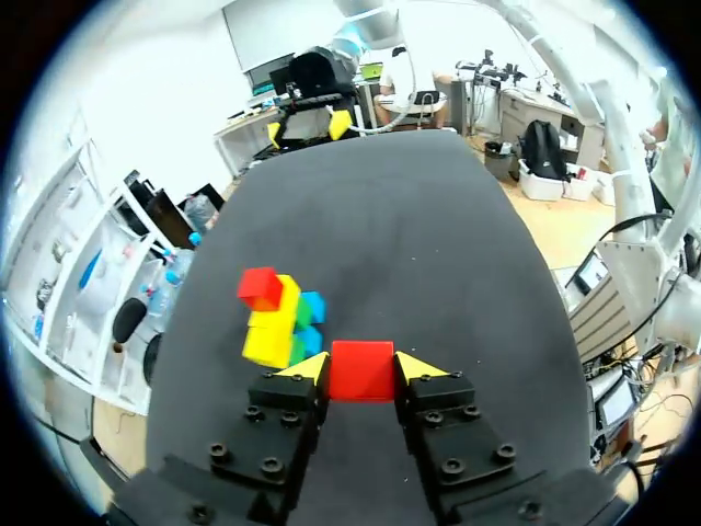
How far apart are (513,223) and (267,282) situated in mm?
380

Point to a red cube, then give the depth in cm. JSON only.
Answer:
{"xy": [362, 378], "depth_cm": 10.1}

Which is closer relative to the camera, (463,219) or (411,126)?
(463,219)

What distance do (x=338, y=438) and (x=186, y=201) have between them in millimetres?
2252

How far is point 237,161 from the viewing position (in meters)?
2.536

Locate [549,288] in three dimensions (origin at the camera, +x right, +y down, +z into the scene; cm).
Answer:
(26.6, 3.0, 24.6)

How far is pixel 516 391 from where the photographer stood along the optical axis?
0.608 feet

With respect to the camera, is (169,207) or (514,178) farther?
(514,178)

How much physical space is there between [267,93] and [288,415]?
348.3 cm

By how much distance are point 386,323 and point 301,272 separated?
155 mm

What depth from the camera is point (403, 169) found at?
0.475 metres

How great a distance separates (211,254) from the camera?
42.9 cm

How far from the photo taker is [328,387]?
0.317ft

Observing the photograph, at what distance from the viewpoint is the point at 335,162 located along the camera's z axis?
553 mm

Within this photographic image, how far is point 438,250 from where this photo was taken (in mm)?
324

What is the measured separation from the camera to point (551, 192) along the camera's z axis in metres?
1.272

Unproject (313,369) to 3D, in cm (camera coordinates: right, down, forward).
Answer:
(-2.0, 4.3, 8.9)

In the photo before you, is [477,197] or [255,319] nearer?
[255,319]
